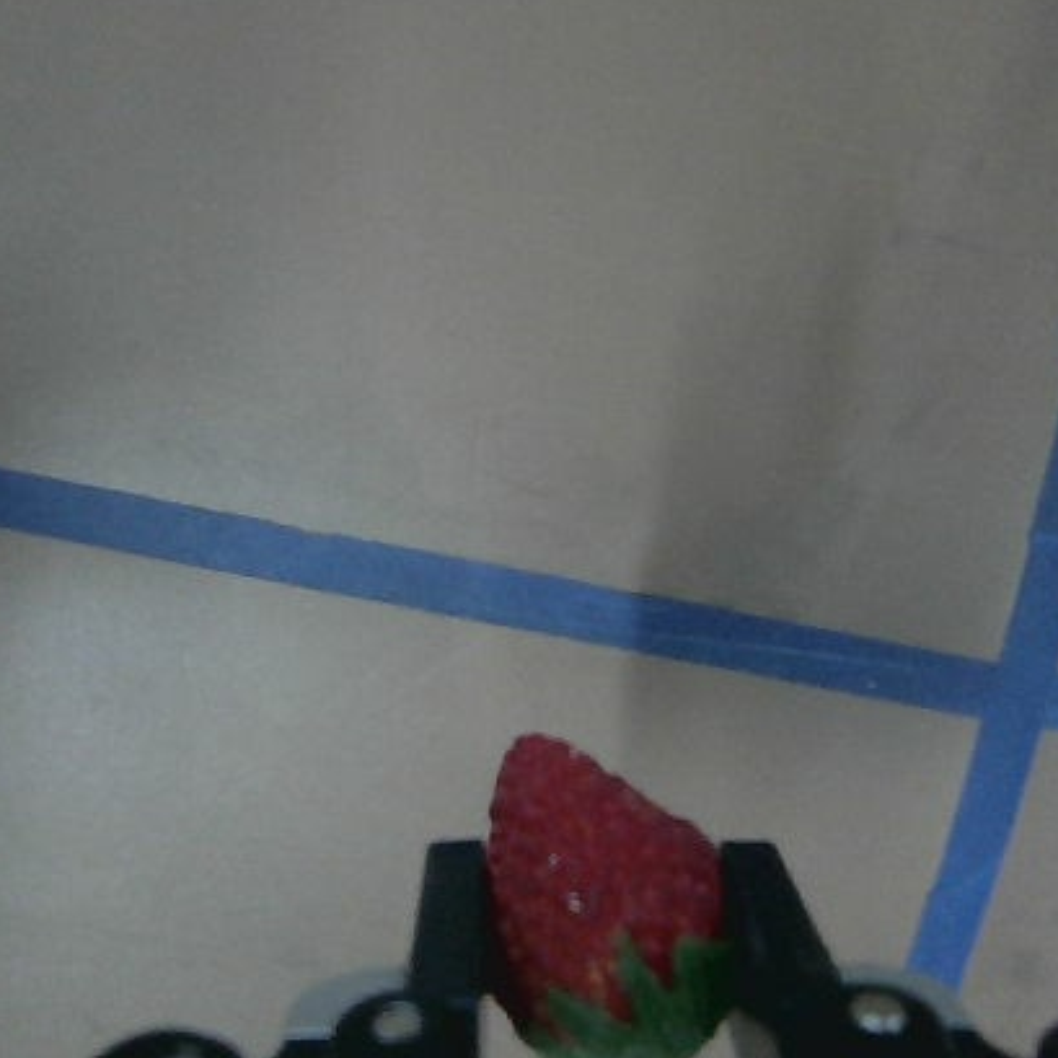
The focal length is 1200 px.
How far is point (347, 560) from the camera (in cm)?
19.6
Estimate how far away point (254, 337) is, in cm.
19.0
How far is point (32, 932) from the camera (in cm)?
21.0
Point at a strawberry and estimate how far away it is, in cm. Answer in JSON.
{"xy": [614, 960], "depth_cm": 13.0}
